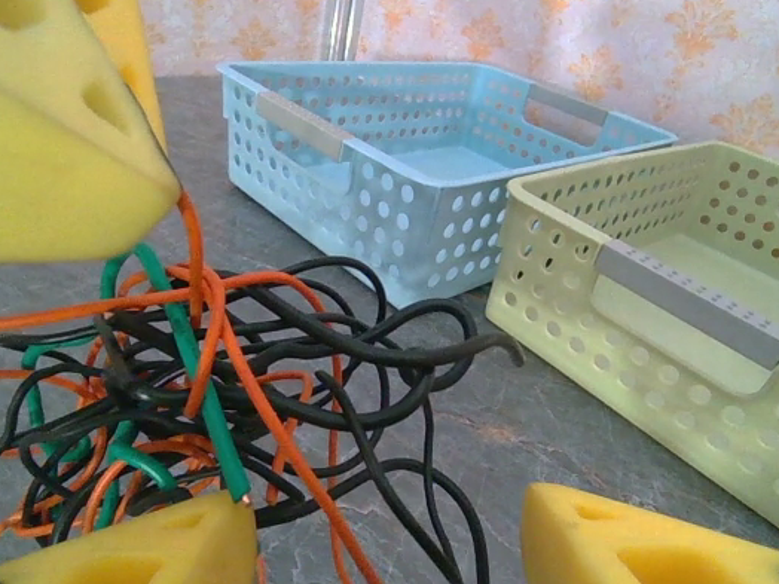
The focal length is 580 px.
For the pale green basket near (657, 275) to come early in a sideways sweep across the picture, which side should the sweep start on, left or right? -> Right
If x were measured leftward from the right edge, which of the pale green basket near (657, 275) and the image centre would have the higher x, the centre or the object? -> The centre
